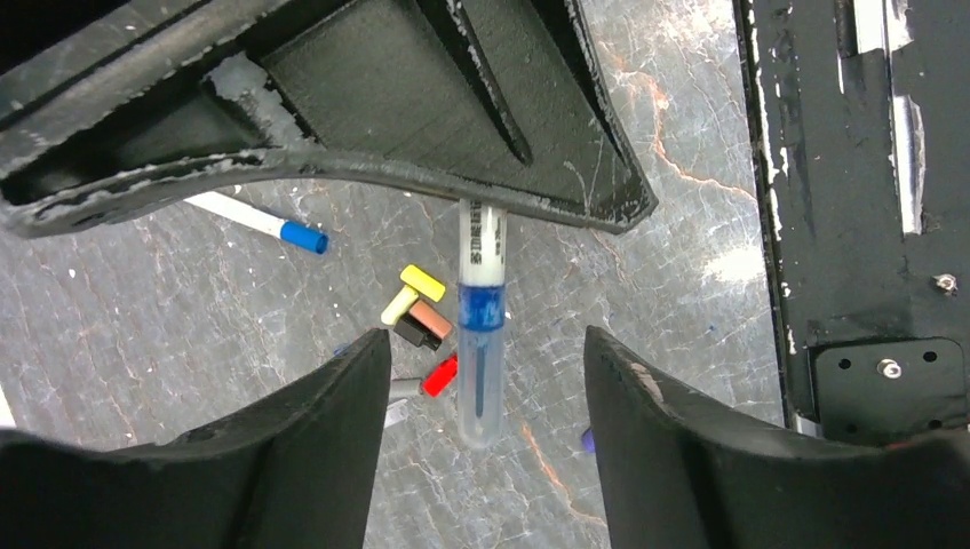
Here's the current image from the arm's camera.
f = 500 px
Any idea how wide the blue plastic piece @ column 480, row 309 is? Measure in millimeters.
11
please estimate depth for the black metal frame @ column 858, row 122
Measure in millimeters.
260
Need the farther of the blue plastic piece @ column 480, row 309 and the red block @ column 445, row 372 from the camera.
red block
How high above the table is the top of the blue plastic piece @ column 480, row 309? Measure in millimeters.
204
